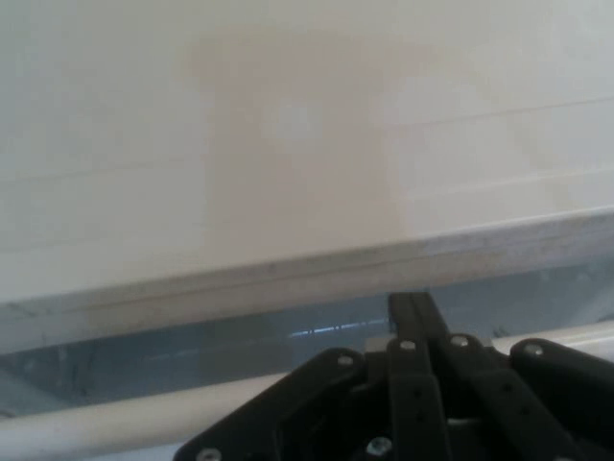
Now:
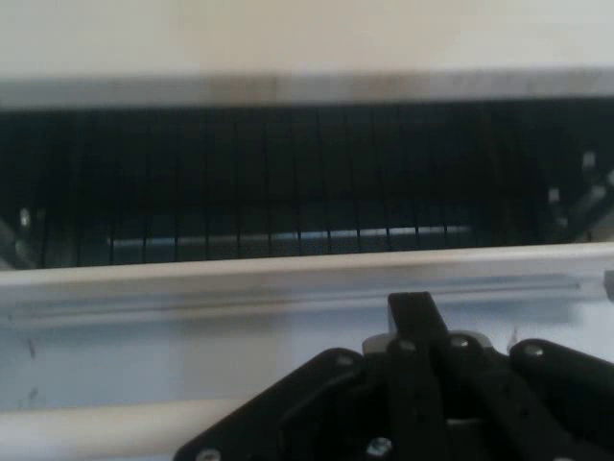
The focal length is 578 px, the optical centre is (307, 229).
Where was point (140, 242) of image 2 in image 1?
[165, 352]
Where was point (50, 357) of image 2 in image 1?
out of view
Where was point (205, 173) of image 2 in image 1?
hidden
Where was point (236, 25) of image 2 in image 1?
[236, 225]
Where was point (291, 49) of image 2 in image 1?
[283, 242]
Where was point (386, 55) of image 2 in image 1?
[363, 237]
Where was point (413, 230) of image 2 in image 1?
hidden
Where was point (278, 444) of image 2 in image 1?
on the gripper
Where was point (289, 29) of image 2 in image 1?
[280, 223]
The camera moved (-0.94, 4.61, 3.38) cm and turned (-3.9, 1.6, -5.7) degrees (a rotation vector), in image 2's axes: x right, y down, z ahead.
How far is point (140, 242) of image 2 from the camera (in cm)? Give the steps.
In image 1: (165, 352)
Lens distortion: small
Corrected for the turn = (165, 352) rotated by (3.9, -1.6, 5.7) degrees = (140, 297)
Parallax in y = 297 − 242 = 55 px
Pixels from centre = 297 − 229 = 68 px
Depth = (focal length × move down − pixels from centre × move ahead) ÷ parallax = (578 × 4.61 − 68 × 3.38) ÷ 55 = (2664.58 − 229.84) ÷ 55 = 2434.74 ÷ 55 = 44.3 cm
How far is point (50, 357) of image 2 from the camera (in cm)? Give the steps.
In image 1: out of view, so can't triangulate
Depth by eye ≈ 44.1 cm
